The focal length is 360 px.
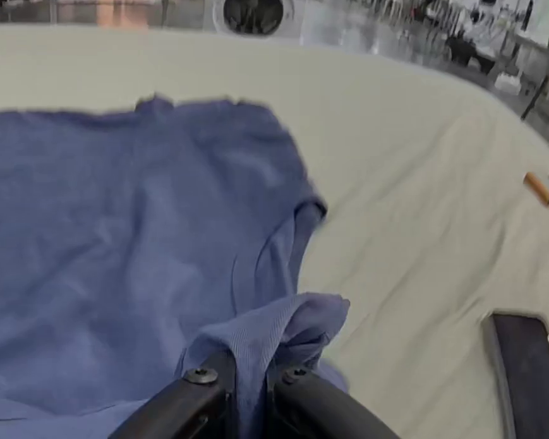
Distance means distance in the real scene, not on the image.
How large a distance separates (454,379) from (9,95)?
2.326 feet

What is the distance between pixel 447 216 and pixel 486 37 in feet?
16.98

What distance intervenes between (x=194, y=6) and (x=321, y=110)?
5.03 metres

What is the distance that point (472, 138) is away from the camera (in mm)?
612

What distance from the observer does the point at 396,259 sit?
0.34 meters

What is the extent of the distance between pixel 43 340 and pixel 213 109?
0.35 metres

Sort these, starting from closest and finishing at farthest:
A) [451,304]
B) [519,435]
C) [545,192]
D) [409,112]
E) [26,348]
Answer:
[26,348] → [519,435] → [451,304] → [545,192] → [409,112]

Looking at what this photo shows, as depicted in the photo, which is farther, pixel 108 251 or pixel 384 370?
pixel 108 251

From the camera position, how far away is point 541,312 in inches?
12.10

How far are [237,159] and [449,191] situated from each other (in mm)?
287

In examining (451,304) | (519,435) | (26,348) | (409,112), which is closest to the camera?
(26,348)

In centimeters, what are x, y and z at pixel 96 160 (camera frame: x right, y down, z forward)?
(-19.9, -6.4, 36.6)

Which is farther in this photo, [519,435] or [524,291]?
[524,291]

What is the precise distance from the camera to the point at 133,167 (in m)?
0.36

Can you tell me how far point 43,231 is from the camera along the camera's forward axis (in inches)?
11.13

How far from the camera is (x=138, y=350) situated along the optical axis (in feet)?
0.54

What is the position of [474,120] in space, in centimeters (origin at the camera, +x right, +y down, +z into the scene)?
(44.8, -21.2, 70.0)

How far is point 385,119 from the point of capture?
590mm

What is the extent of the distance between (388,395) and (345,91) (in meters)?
0.58

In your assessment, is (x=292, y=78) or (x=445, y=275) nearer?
(x=445, y=275)

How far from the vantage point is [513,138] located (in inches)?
26.88

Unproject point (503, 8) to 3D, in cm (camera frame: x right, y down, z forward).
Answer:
(304.4, -269.4, 353.9)

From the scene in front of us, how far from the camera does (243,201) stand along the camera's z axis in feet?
1.14
